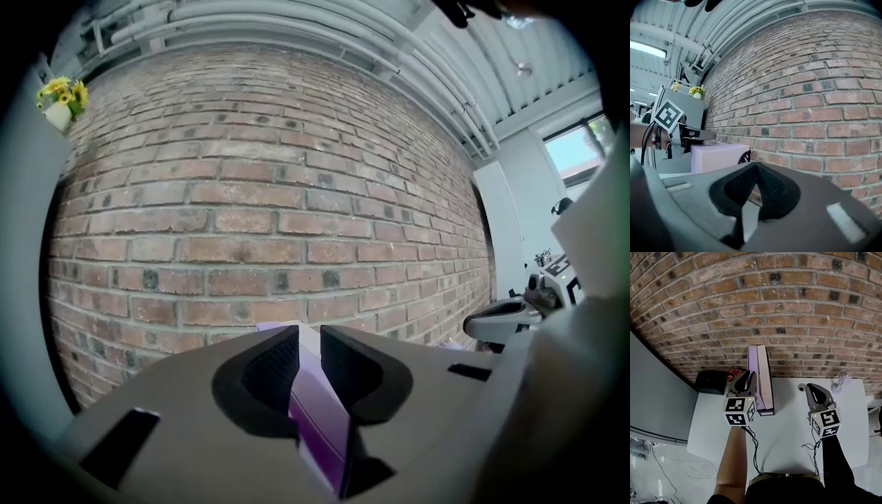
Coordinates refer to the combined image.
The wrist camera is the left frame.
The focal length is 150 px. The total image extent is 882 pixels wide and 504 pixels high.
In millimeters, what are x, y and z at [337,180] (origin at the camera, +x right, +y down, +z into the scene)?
(63, -182, 356)

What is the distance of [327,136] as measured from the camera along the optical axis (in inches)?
14.66

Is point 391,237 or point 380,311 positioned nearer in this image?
point 380,311

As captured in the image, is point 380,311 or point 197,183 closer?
point 197,183

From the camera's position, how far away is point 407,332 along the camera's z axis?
14.39 inches

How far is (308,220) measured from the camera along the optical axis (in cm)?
31.3

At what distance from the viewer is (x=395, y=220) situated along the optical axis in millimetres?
406

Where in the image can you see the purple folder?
(319, 423)

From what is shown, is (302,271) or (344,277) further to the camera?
(344,277)

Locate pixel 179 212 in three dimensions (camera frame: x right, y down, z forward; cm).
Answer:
(-26.3, -7.8, 22.8)

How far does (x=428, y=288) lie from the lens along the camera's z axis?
0.421m

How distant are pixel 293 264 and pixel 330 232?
0.111 metres

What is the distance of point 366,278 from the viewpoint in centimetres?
34.1

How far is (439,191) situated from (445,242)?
0.264m

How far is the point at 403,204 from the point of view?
433mm

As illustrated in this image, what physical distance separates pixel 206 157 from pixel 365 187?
40.4 centimetres

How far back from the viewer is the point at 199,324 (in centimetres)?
21.6

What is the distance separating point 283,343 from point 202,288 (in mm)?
231
